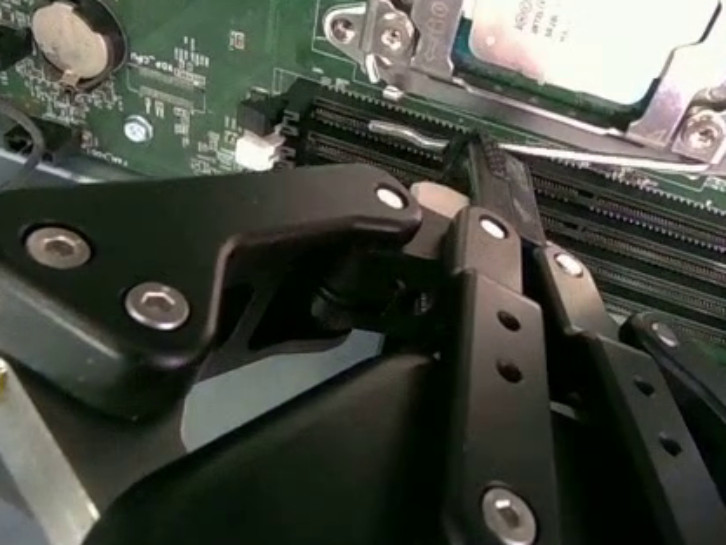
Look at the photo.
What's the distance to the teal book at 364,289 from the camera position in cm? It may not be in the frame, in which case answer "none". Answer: none
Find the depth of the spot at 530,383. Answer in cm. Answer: 8.4cm
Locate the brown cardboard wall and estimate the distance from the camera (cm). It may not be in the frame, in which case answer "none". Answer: none
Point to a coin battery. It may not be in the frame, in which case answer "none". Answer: 65,37
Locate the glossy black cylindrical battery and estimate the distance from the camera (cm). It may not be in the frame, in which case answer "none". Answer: none
